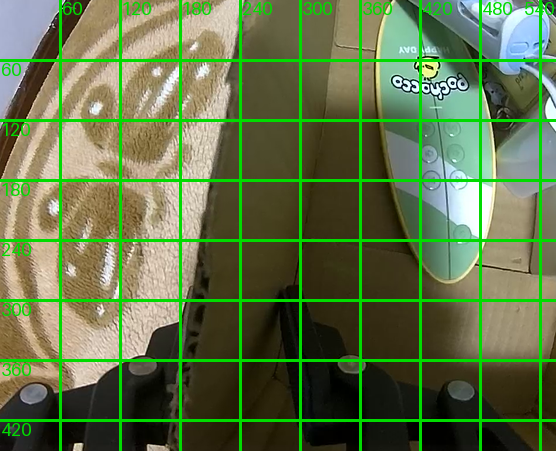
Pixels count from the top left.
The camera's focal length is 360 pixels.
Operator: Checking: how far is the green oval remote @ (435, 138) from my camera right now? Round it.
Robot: 0.15 m.
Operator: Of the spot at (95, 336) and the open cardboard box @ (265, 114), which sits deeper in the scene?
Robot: The spot at (95, 336).
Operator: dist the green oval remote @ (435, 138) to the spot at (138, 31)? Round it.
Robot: 0.22 m.
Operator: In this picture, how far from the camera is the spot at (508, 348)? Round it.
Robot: 0.14 m.
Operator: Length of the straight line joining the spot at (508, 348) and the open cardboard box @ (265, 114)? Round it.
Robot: 0.15 m.
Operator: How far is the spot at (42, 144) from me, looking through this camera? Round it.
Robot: 0.24 m.
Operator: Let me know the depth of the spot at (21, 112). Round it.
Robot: 0.82 m.
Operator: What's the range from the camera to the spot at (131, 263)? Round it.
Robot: 0.20 m.
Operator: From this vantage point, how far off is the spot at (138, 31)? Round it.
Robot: 0.23 m.
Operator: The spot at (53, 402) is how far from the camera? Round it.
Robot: 0.06 m.
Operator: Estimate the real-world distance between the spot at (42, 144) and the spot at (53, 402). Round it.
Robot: 0.25 m.
